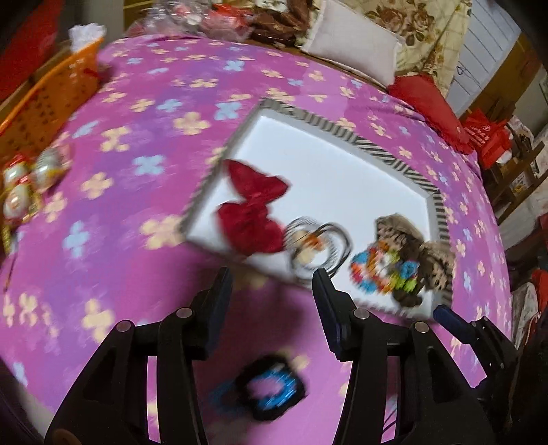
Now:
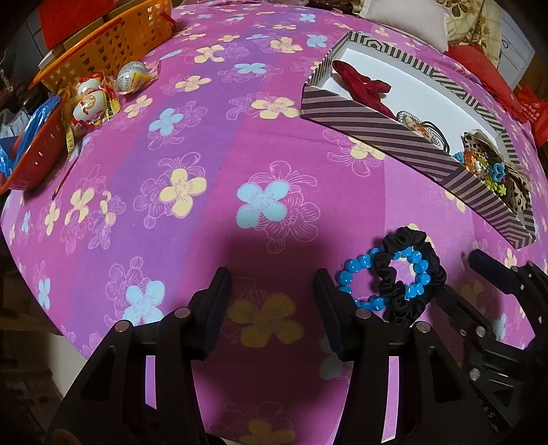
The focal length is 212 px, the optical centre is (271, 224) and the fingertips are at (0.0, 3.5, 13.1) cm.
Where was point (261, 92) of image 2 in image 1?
[152, 207]
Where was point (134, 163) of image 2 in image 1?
[59, 283]
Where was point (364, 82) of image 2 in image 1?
[254, 193]
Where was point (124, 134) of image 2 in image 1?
[46, 244]
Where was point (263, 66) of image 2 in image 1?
[160, 161]
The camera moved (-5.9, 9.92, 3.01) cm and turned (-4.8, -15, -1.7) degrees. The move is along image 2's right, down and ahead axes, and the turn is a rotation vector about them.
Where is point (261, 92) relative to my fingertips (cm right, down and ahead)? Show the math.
Same point in image 1: (152, 207)
Lens distortion: too large to triangulate
Depth ~ 18.8 cm
Right of the camera ~ -0.9 cm
Down from the camera ~ -13.6 cm
Offset = (right, down, depth) - fingertips = (-0.9, -13.6, 18.8) - (0.0, 3.5, 13.1) = (-0.9, -17.1, 5.7) cm
Between the fingers? no
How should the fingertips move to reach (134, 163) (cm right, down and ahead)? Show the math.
Same point in image 1: (59, 283)
Lens distortion: too large to triangulate
Depth ~ 15.9 cm
Right of the camera ~ -12.5 cm
Down from the camera ~ -5.6 cm
Offset = (right, down, depth) - fingertips = (-12.5, -5.6, 15.9) - (0.0, 3.5, 13.1) = (-12.5, -9.1, 2.8) cm
Between the fingers? no
